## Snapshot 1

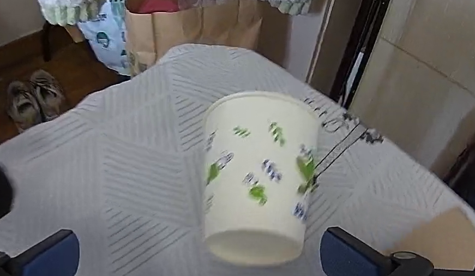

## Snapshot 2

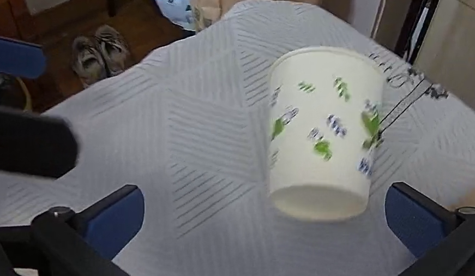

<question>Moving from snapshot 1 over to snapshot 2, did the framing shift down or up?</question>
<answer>down</answer>
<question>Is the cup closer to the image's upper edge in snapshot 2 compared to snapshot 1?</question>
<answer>yes</answer>
